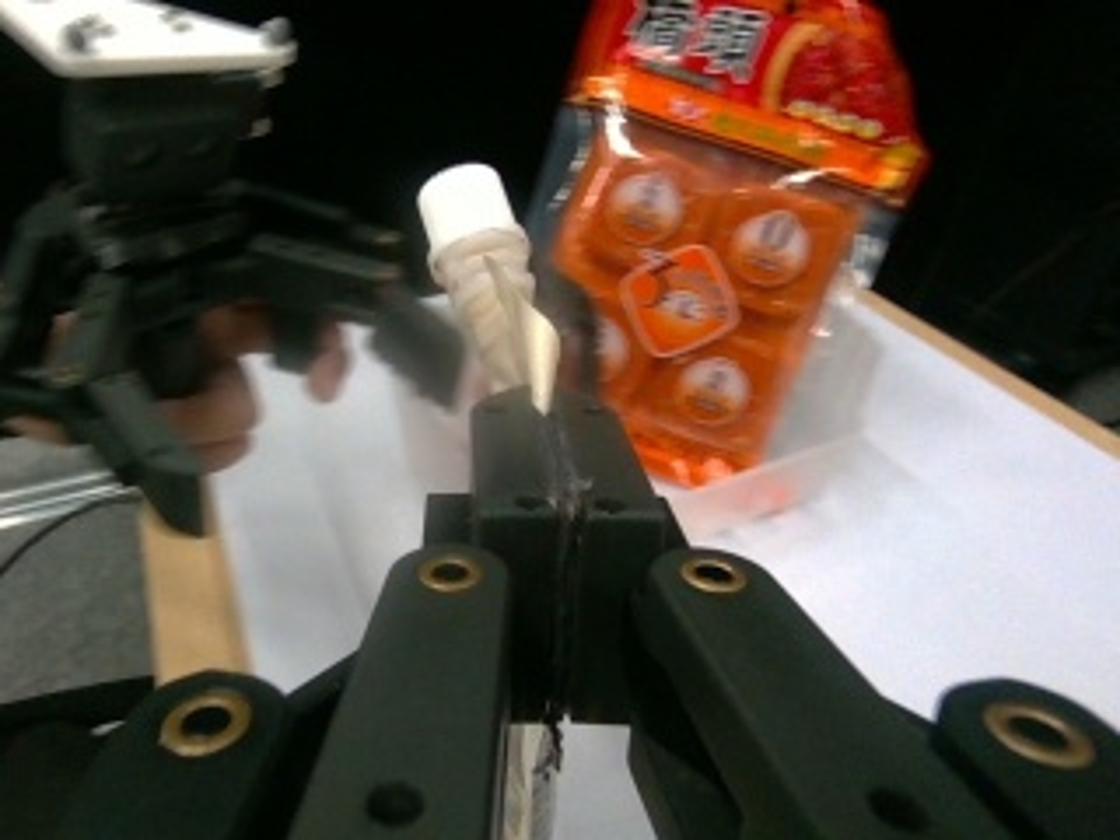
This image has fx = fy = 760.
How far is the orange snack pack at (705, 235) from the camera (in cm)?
39.2
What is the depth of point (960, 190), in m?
1.37
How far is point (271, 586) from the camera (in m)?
0.38
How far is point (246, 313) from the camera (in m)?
0.26
